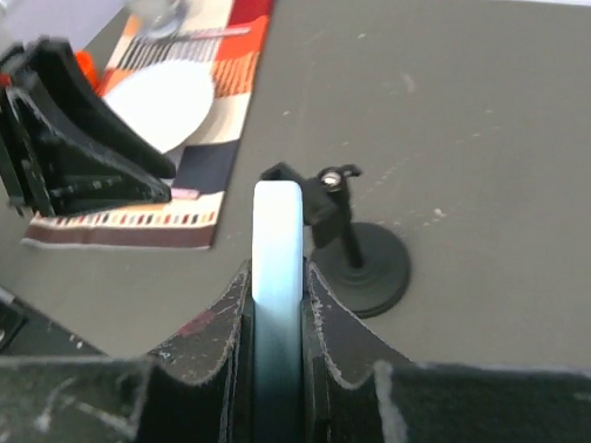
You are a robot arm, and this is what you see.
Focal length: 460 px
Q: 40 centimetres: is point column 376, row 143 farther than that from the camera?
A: Yes.
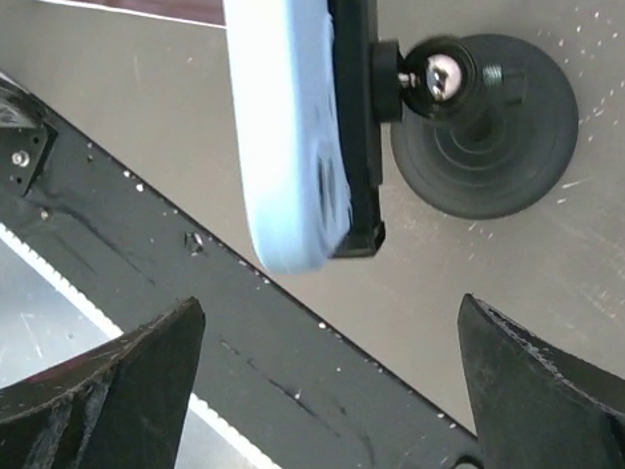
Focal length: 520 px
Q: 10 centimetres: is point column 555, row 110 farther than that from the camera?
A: Yes.
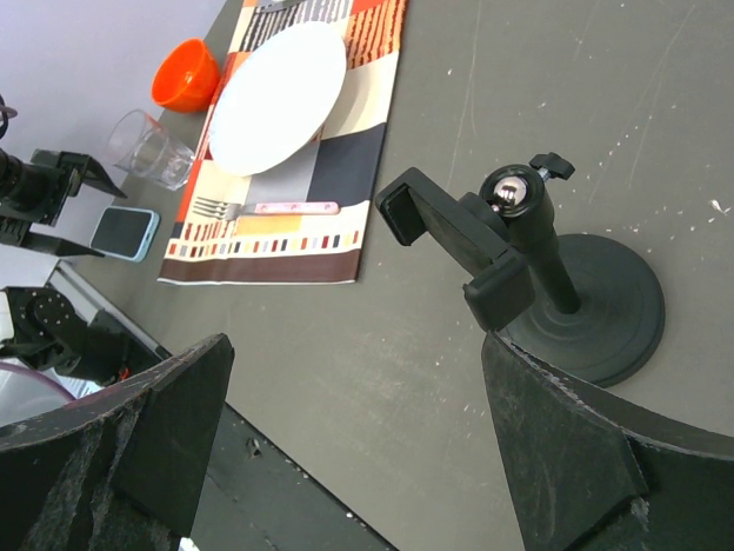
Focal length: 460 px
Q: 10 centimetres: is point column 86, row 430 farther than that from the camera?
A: No.
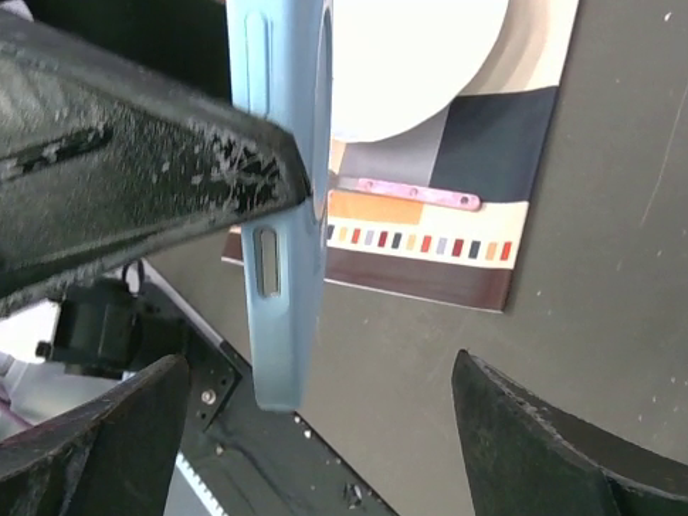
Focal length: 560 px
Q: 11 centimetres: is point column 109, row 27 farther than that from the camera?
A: Yes.
